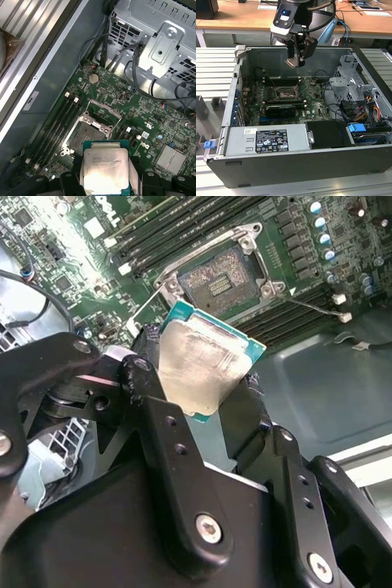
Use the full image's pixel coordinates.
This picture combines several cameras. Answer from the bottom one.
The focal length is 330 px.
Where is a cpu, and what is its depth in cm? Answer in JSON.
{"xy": [201, 363], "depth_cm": 14.5}
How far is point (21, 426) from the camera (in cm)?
6.7
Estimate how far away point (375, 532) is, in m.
0.09
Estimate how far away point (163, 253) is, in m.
0.28
